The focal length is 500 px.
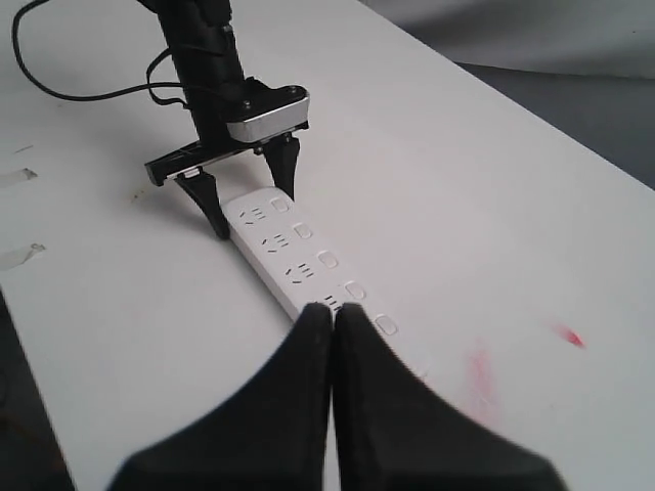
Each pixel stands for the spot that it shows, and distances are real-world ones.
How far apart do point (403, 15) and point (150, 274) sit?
83.6 centimetres

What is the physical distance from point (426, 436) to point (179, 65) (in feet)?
1.422

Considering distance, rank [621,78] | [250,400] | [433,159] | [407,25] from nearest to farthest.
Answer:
[250,400], [433,159], [621,78], [407,25]

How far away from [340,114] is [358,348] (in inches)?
23.24

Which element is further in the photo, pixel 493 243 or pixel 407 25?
pixel 407 25

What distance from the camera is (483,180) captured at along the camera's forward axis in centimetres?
59.8

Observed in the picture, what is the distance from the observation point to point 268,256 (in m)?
0.445

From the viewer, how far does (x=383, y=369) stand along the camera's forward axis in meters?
0.085

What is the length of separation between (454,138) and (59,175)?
1.515 feet

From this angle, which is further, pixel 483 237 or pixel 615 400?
pixel 483 237

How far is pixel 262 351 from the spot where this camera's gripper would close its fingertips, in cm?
30.9

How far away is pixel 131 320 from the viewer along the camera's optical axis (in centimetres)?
42.3

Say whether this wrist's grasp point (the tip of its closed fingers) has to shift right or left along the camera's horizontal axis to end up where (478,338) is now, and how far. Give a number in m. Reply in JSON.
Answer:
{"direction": "right", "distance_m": 0.133}

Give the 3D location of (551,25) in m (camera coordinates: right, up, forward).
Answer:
(0.387, 0.342, 0.876)

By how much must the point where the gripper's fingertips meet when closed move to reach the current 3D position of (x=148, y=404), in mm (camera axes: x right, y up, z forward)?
(-133, -101, 258)

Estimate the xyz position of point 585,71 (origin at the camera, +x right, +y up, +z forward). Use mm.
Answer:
(441, 259, 864)

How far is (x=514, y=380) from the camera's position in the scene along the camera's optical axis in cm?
42.5

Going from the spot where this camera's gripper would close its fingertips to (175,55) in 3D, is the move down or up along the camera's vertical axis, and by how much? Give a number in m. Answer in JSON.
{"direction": "up", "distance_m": 0.178}

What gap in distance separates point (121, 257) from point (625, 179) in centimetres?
58.9

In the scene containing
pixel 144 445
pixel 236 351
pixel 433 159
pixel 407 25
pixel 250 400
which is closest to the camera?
pixel 250 400

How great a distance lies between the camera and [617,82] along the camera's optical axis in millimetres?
835

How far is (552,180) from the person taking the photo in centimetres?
61.2

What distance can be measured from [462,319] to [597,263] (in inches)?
7.02

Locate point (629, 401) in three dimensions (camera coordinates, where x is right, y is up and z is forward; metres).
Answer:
(0.253, -0.148, 0.425)

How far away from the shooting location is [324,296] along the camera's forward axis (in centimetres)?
42.3

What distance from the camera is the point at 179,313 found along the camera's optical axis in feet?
1.417

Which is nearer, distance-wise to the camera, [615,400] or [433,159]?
[615,400]
